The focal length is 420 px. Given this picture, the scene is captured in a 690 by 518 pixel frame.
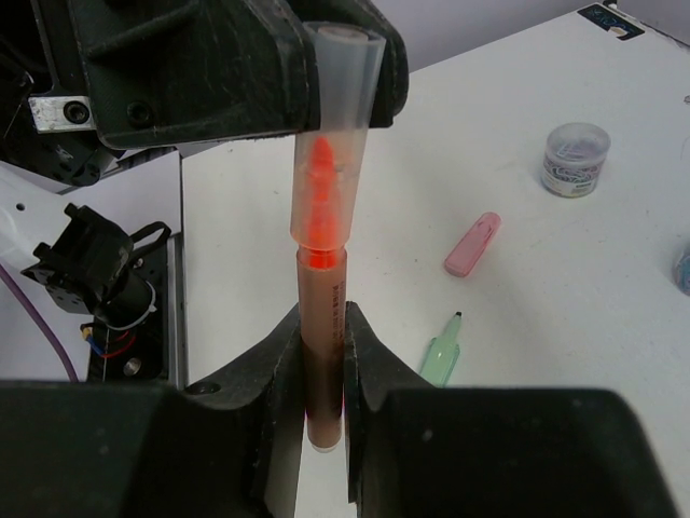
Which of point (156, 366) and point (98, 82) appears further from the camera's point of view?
point (156, 366)

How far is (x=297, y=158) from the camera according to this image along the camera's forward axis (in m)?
0.080

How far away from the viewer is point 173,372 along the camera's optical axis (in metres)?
0.431

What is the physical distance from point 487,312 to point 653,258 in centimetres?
16.2

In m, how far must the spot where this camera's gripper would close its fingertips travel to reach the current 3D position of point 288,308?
0.313

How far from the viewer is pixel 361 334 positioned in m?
0.112

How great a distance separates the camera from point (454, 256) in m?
0.431

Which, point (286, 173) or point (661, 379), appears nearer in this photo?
point (661, 379)

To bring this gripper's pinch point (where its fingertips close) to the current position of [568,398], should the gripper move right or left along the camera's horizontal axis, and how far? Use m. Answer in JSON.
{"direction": "right", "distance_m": 0.024}

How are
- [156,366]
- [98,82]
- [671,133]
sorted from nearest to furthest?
[98,82], [156,366], [671,133]

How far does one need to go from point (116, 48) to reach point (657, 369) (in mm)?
410

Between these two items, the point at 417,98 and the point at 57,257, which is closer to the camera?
the point at 57,257

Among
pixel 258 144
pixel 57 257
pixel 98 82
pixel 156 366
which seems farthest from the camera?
pixel 258 144

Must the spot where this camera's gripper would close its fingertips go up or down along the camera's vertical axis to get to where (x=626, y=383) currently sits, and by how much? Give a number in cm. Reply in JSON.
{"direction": "down", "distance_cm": 7.9}

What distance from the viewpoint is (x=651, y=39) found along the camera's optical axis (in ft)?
1.870

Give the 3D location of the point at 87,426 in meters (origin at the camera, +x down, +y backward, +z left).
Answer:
(0.012, -0.032, 0.020)

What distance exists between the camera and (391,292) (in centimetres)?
43.6

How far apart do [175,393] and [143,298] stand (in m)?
0.473

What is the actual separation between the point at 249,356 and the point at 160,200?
59.1cm

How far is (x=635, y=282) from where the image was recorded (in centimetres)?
38.2

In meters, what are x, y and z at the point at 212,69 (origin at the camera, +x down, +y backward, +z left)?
(-0.040, -0.085, 0.027)

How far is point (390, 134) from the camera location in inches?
22.99

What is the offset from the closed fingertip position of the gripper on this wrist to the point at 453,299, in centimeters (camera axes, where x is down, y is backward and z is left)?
(1.7, -26.6, -11.2)

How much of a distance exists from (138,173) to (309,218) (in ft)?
2.249

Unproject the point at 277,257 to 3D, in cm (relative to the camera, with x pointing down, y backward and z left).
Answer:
(-0.9, -50.2, 8.0)

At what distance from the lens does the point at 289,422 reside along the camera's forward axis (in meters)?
0.087

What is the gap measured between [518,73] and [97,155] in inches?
22.51
